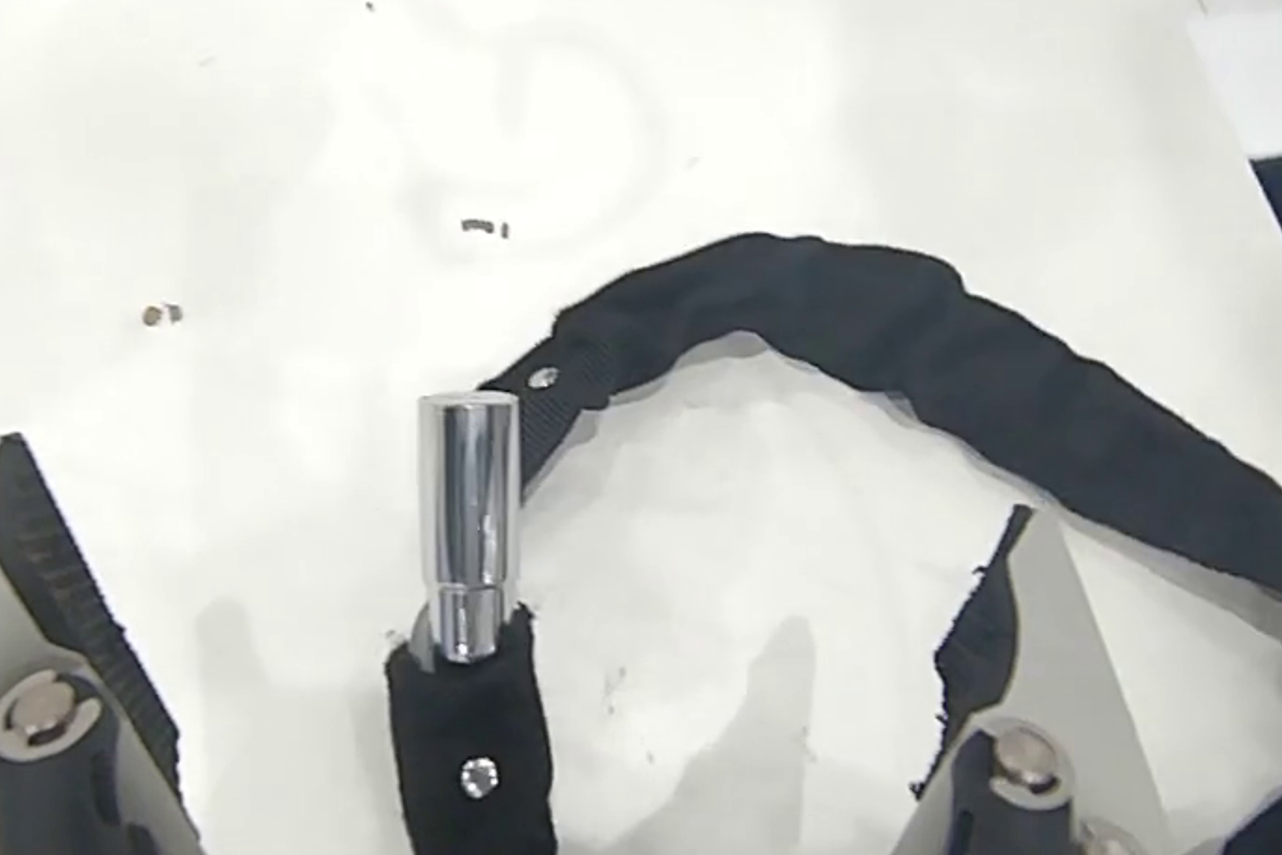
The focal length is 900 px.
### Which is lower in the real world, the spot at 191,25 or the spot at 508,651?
spot at 191,25

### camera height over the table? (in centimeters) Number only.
19.2

